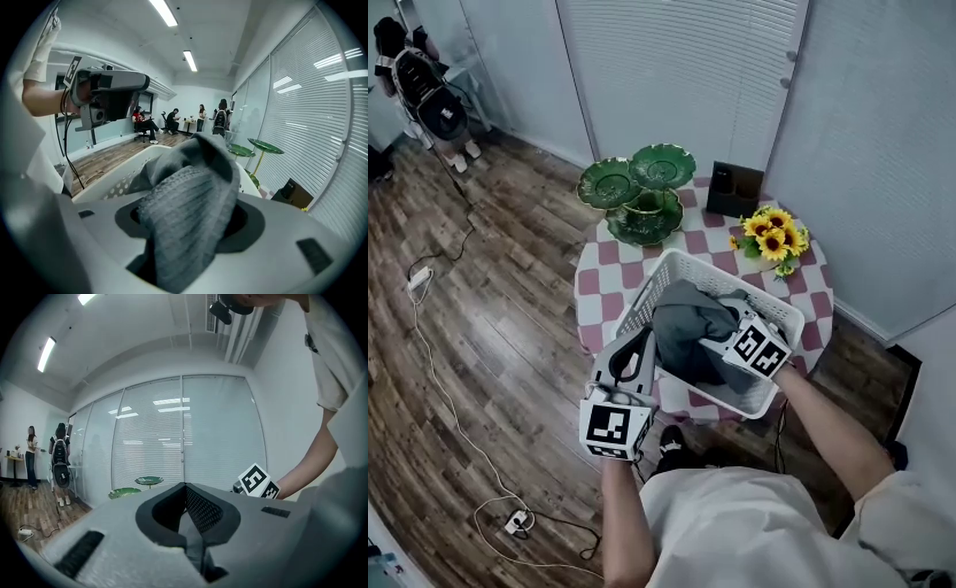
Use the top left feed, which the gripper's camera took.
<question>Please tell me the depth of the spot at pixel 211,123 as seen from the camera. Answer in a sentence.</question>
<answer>Seen from the camera, the spot at pixel 211,123 lies at a depth of 409cm.</answer>
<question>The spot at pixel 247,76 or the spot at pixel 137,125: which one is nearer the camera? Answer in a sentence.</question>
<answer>Of the spot at pixel 247,76 and the spot at pixel 137,125, the lower depth value goes to the spot at pixel 247,76.</answer>
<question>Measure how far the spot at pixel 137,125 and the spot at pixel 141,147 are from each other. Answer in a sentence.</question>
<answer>The actual distance between the spot at pixel 137,125 and the spot at pixel 141,147 is close to 94cm.</answer>
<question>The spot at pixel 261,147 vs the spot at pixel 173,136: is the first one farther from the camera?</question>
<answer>no</answer>
